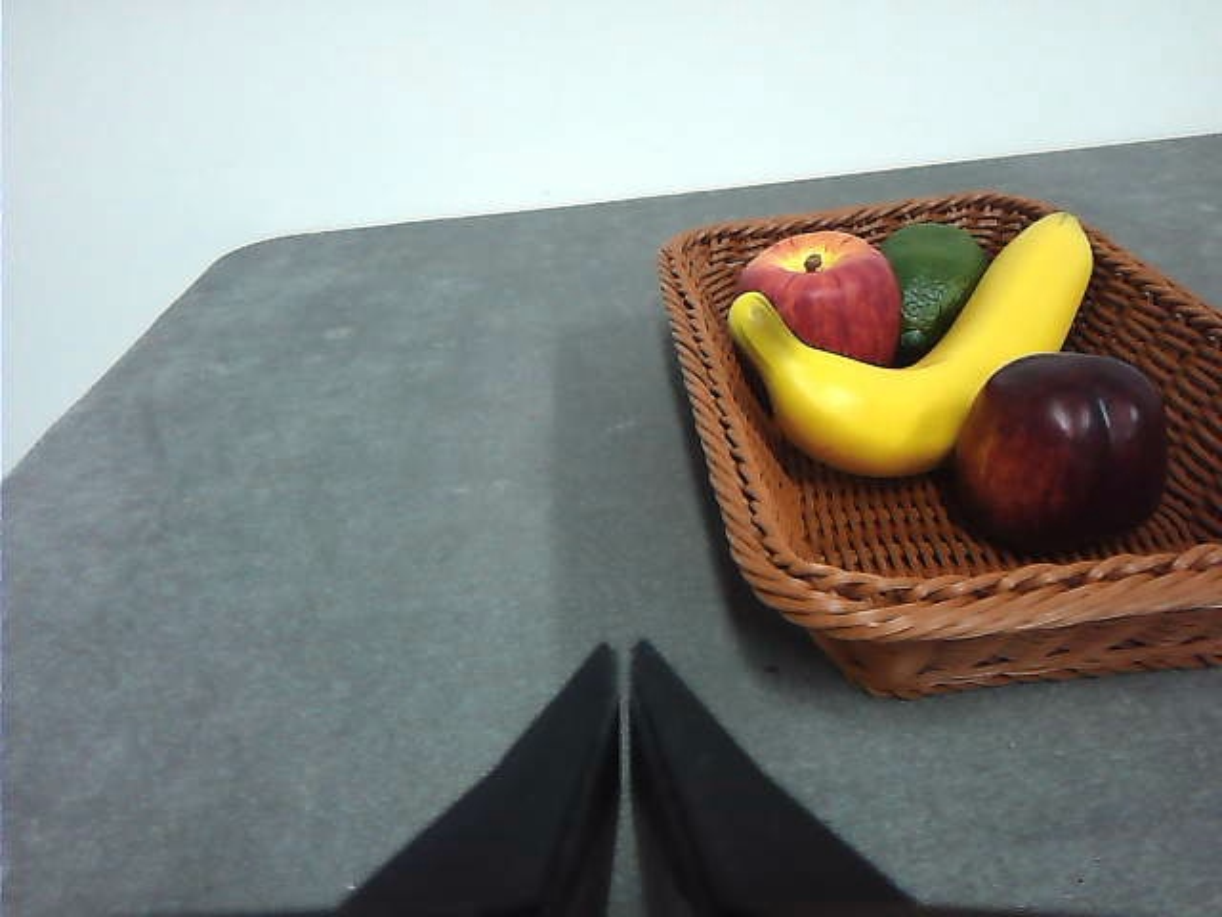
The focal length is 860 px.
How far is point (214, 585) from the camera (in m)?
0.332
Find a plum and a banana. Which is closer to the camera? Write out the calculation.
Plum: pixel (1060, 449), depth ~ 26.1 cm
Banana: pixel (917, 373), depth ~ 31.3 cm
Comparison: 26.1 < 31.3
Closer to the camera: plum
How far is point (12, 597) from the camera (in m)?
0.338
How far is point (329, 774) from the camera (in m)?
0.253
